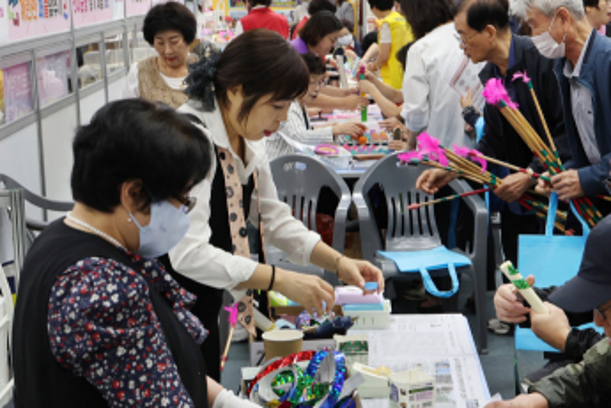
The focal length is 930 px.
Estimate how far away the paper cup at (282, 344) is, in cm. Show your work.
Endpoints: (263, 344), (302, 344)
Actual size ≈ 9.4 cm
Size in pixels = 302 - 263 = 39 px
Distance from the camera = focal length * actual size / size in pixels = 930 * 9.4 / 39 = 224.2 cm
